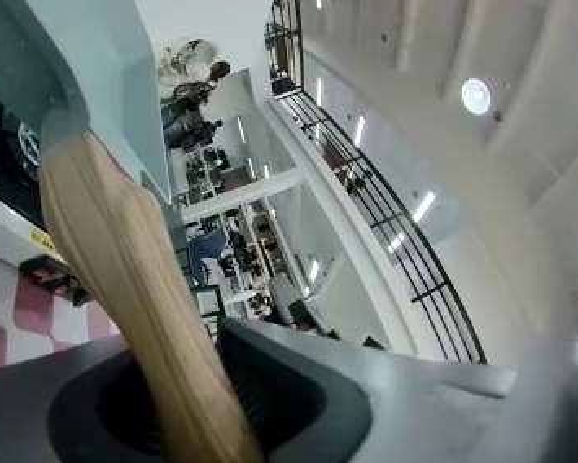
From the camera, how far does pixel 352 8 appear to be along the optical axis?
5.860 metres

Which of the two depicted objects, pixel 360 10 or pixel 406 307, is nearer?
pixel 406 307

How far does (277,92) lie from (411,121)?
3.492 meters

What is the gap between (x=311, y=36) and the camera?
7.729 meters

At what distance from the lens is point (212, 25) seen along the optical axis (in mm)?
2553

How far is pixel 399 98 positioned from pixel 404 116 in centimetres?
50.6

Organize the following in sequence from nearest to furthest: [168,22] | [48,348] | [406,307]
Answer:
[48,348], [168,22], [406,307]

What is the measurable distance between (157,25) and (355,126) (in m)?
7.051

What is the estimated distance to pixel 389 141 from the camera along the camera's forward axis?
6.916 meters

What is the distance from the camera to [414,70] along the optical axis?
18.166 ft

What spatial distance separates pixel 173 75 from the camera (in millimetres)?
2496

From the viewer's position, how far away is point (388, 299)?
363.8cm

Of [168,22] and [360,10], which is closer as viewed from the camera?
[168,22]

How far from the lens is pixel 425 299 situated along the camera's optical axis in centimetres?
382.4

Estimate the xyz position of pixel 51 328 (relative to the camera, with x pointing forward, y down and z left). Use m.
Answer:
(0.206, 0.136, 0.284)

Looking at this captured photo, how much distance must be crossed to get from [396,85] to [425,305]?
546.8cm

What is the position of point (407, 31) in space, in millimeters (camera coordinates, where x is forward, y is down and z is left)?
(5006, -4605, -3241)

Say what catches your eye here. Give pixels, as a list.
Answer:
- handle (139, 297)
- pan (43, 4)
